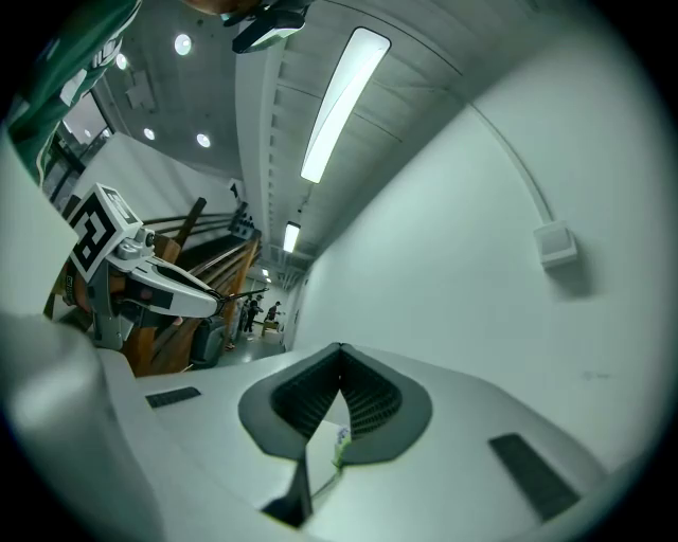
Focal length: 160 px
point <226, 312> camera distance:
224 centimeters
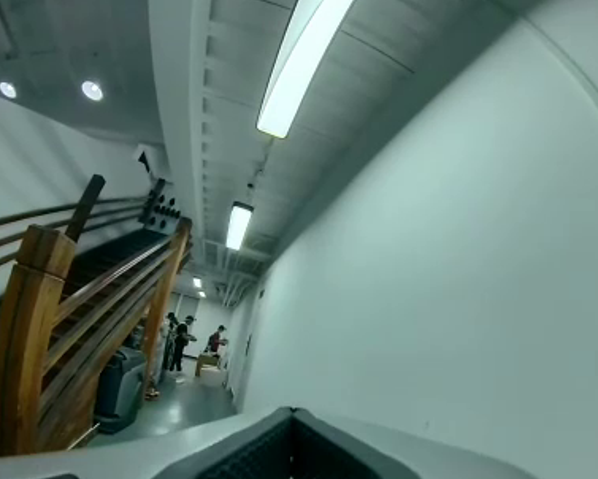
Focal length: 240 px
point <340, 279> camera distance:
121 centimeters
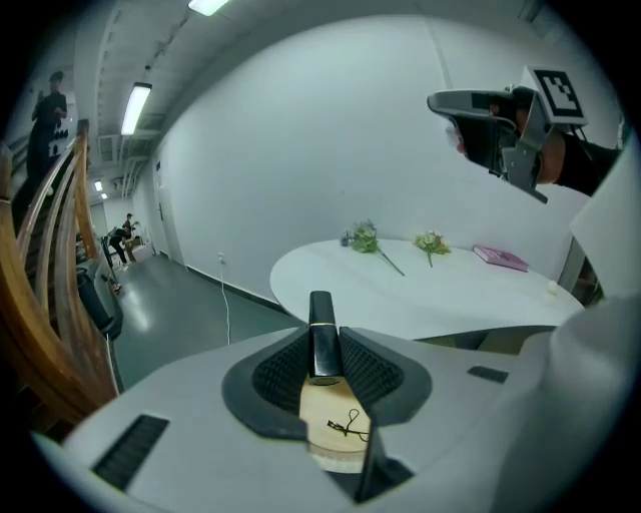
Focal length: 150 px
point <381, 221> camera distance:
70 centimeters
